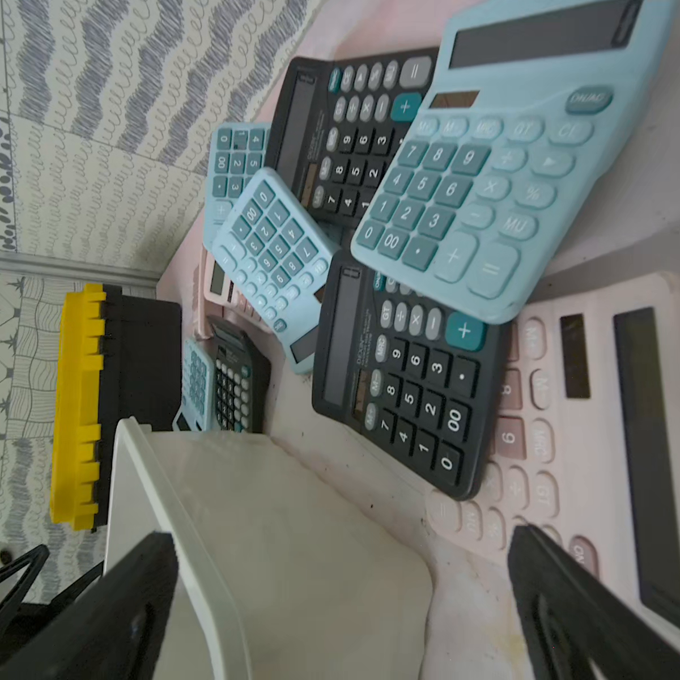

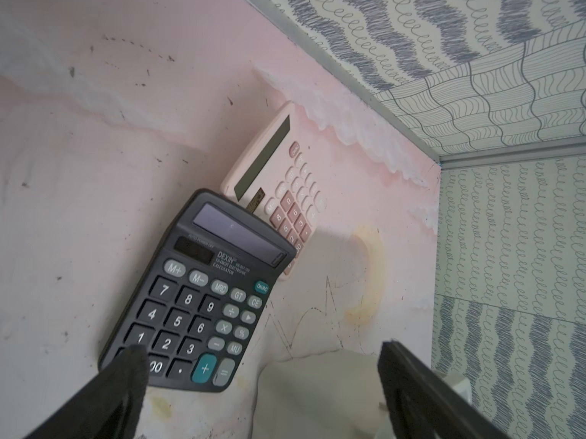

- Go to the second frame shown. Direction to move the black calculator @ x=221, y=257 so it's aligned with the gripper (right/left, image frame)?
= right
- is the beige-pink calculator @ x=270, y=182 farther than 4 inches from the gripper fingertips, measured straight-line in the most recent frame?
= yes
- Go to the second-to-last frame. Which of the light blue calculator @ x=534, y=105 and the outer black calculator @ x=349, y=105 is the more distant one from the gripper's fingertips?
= outer black calculator
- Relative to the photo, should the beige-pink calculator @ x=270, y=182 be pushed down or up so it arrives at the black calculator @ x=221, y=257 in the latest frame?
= down
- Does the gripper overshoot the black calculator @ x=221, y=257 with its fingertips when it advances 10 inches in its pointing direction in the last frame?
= yes
